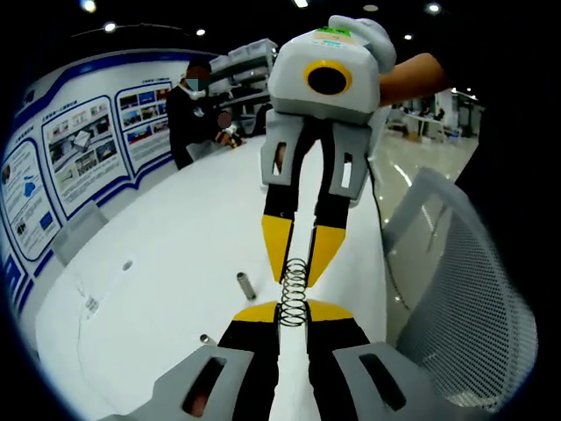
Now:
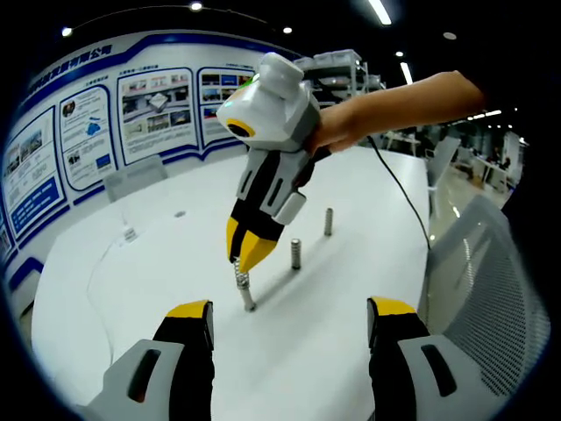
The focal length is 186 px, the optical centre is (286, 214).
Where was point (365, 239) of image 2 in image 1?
hidden
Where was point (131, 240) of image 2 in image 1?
[94, 310]
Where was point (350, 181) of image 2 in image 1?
hidden
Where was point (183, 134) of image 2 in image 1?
[112, 167]
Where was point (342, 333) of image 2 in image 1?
hidden
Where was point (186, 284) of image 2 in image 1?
[159, 343]
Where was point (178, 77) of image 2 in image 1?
[97, 108]
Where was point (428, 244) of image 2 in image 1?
[380, 225]
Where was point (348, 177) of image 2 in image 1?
hidden
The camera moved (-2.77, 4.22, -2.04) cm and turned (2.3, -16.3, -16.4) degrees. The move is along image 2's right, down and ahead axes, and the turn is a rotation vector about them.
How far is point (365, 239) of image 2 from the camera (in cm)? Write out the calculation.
Same point in image 1: hidden, so can't triangulate
Depth by eye ≈ 35.2 cm
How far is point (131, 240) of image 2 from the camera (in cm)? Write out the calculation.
Same point in image 1: (94, 310)
Lens distortion: too large to triangulate
Depth by eye ≈ 35.9 cm
